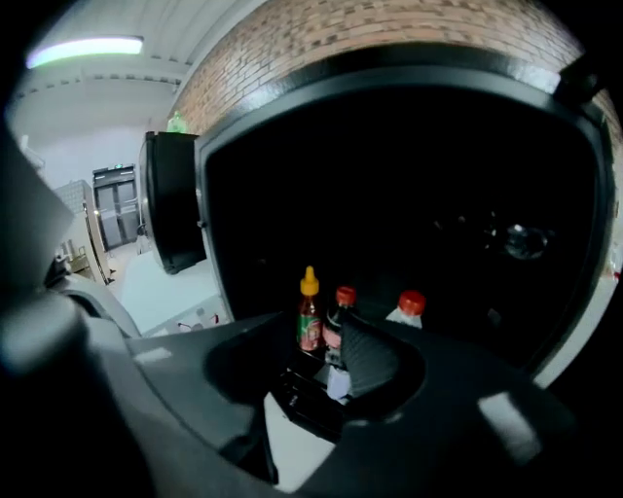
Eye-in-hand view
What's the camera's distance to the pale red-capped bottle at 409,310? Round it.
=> around 15 cm
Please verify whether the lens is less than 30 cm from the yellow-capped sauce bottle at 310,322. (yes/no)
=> yes
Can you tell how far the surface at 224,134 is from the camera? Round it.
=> around 10 cm
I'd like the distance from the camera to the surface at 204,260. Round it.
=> around 52 cm
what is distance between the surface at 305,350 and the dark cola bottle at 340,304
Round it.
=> around 15 cm
